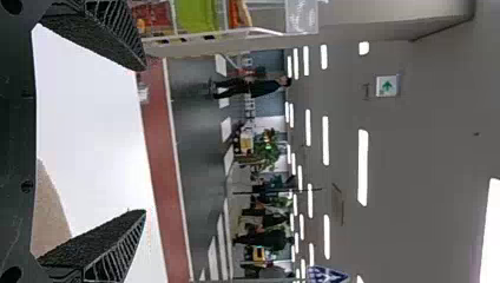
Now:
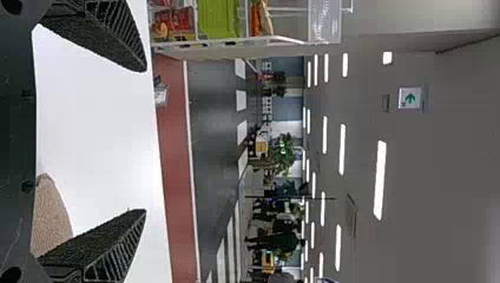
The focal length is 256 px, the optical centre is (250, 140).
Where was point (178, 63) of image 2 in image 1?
[158, 61]
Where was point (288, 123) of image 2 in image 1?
[271, 118]
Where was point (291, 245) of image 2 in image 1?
[282, 238]
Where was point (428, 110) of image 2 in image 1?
[405, 97]
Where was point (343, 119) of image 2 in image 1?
[326, 111]
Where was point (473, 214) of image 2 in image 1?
[449, 192]
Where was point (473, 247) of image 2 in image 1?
[451, 223]
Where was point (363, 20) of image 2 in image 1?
[339, 11]
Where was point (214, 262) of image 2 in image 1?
[205, 259]
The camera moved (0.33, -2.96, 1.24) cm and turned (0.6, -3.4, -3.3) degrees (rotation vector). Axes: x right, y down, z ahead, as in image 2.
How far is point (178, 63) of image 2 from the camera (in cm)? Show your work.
Same point in image 1: (158, 61)
Lens distortion: small
Corrected for the turn = (158, 61) rotated by (-0.6, 3.4, 3.3) degrees = (180, 61)
Disparity in x = 180 − 178 = 2 px, too small to triangulate
Estimated depth ≈ 294.3 cm
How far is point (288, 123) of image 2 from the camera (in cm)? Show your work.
Same point in image 1: (271, 118)
Lens distortion: small
Corrected for the turn = (271, 118) rotated by (-0.6, 3.4, 3.3) degrees = (288, 122)
Disparity in y = 122 − 123 = -1 px, too small to triangulate
Estimated depth ≈ 929.3 cm
